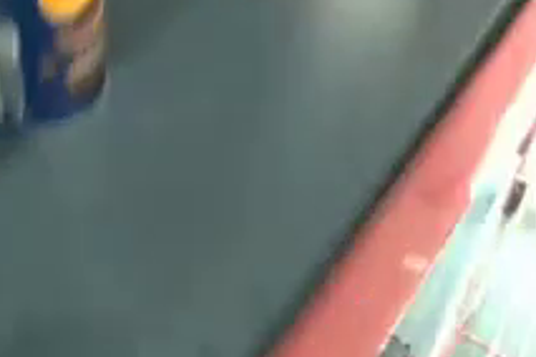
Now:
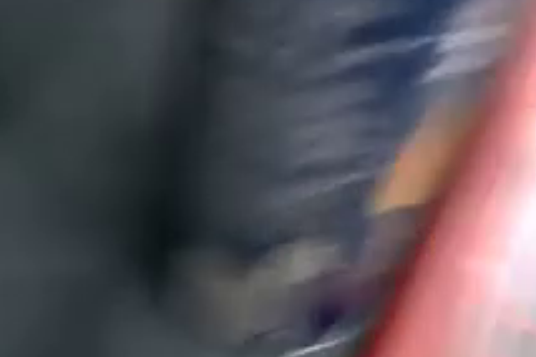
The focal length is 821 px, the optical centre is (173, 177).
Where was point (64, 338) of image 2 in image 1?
[50, 307]
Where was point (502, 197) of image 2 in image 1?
[418, 240]
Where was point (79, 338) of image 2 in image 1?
[61, 309]
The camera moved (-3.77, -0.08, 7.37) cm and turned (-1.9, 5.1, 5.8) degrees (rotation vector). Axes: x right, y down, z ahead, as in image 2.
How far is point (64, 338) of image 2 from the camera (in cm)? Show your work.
In image 1: (50, 307)
Lens distortion: small
Corrected for the turn = (50, 307) rotated by (1.9, -5.1, -5.8) degrees = (-12, 297)
Shift in x = -12 - 64 = -76 px
Pixels from centre = -12 - 173 = -185 px
Depth = (focal length * move right - pixels from centre * move ahead) / shift = (821 * (-3.77) - (-185) * 7.37) / (-76) = (-3095.17 - (-1363.45)) / (-76) = -1731.72 / (-76) = 22.8 cm
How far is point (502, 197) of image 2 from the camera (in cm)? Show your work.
In image 1: (418, 240)
Lens distortion: small
Corrected for the turn = (418, 240) rotated by (1.9, -5.1, -5.8) degrees = (344, 191)
Shift in x = 344 - 502 = -158 px
Pixels from centre = 344 - 173 = 171 px
Depth = (focal length * move right - pixels from centre * move ahead) / shift = (821 * (-3.77) - 171 * 7.37) / (-158) = (-3095.17 - 1260.27) / (-158) = -4355.44 / (-158) = 27.6 cm
